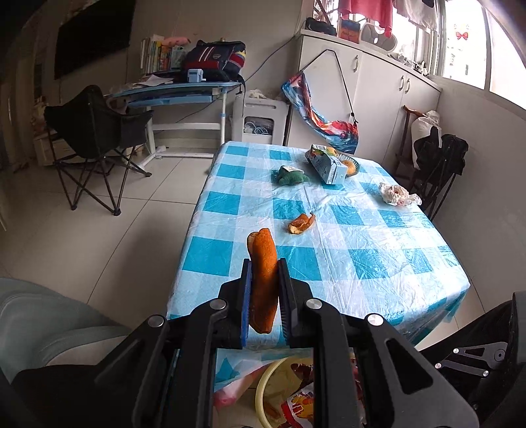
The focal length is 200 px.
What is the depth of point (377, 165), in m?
0.559
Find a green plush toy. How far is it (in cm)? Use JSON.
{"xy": [289, 175], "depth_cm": 38.2}
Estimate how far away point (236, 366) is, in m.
0.235
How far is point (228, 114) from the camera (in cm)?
126.7
